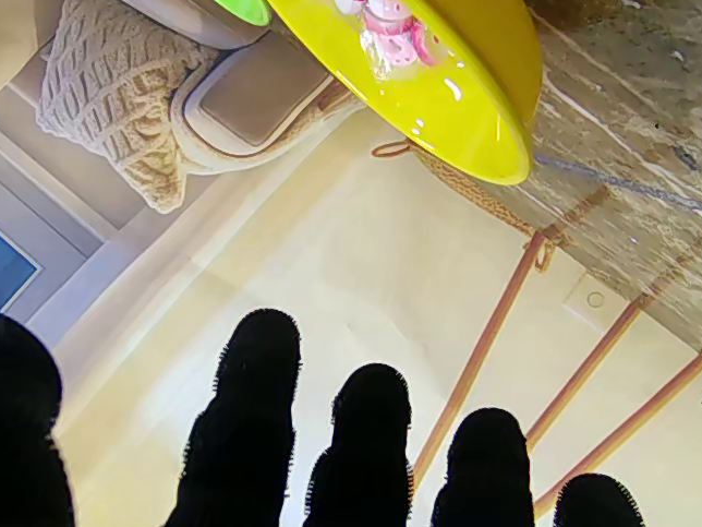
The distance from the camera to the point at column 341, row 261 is 23 inches.
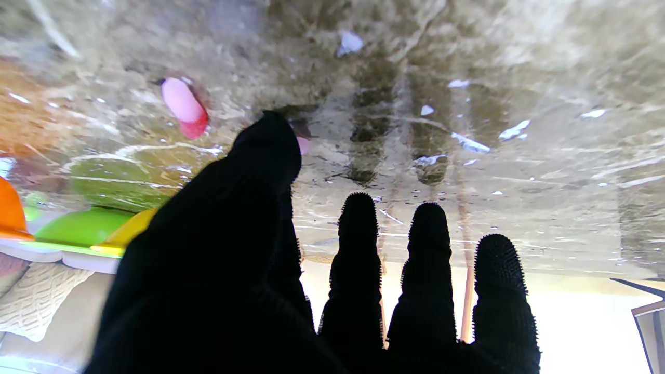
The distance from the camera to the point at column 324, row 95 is 3 inches.
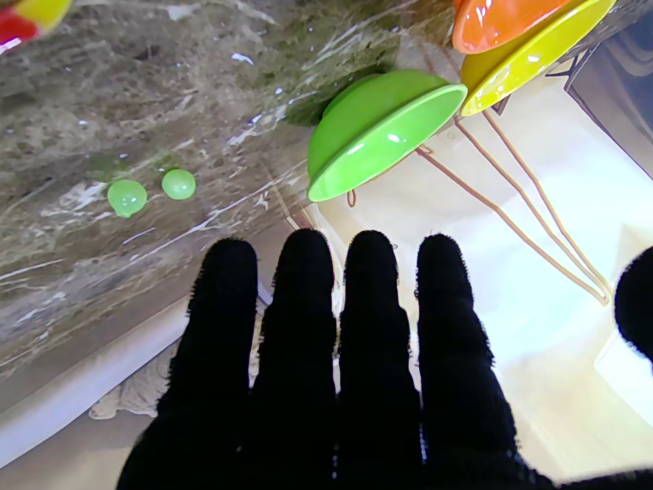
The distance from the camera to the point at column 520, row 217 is 30 inches.
